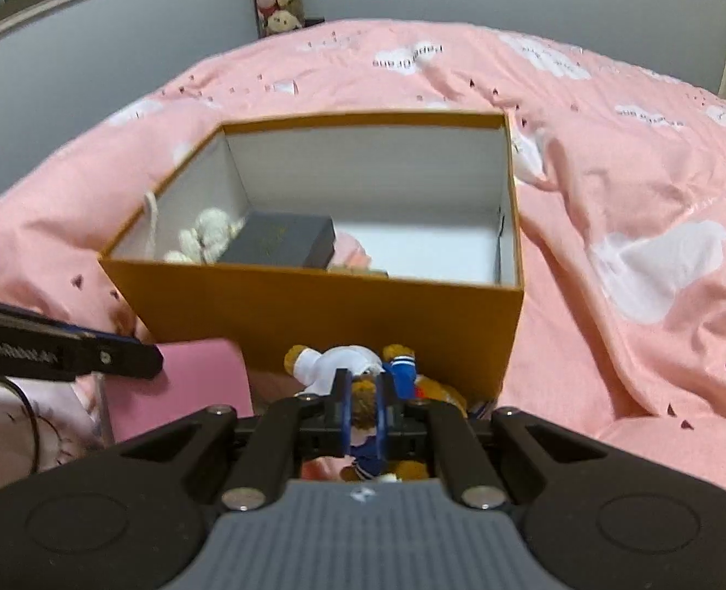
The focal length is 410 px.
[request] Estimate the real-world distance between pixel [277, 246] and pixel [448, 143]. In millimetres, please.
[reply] It comes to 190mm.
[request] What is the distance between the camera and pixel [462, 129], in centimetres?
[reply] Depth: 34.9cm.
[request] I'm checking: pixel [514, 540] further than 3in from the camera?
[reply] no
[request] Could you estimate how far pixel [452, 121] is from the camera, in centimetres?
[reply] 34.7cm, roughly.
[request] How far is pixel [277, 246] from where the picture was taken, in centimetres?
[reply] 31.1cm from the camera.
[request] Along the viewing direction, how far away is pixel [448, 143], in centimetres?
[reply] It's about 36.6cm away.
